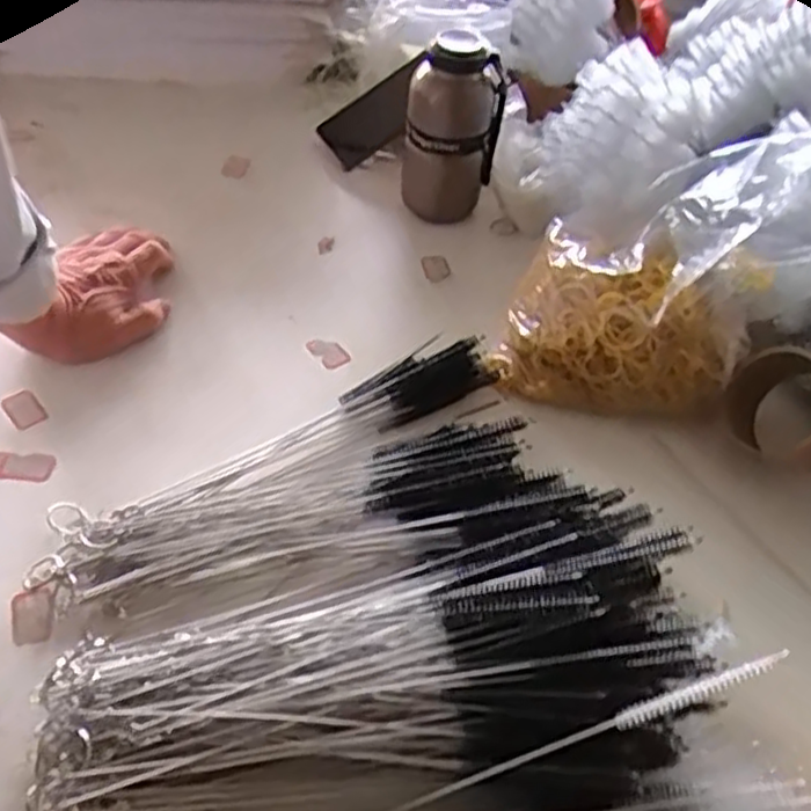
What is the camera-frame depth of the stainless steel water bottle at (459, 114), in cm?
84.8
